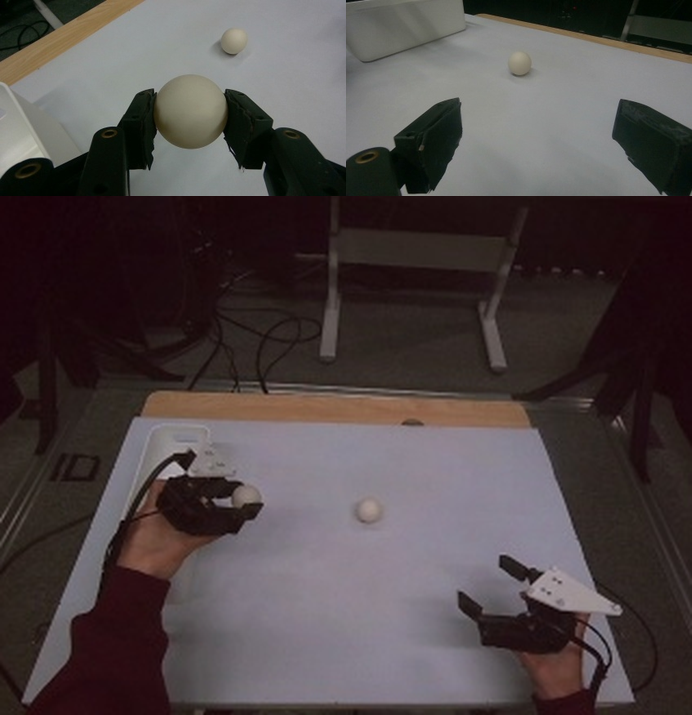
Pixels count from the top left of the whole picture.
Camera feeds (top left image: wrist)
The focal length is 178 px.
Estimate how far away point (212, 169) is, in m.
0.212
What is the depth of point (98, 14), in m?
0.391
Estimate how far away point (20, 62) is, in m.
0.335
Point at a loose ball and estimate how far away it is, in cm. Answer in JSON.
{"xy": [233, 40], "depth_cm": 26.4}
